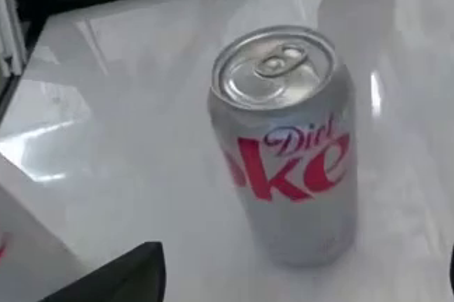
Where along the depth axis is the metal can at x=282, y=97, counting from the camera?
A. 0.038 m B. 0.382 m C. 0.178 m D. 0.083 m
C. 0.178 m
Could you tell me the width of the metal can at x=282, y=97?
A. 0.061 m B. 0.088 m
A. 0.061 m
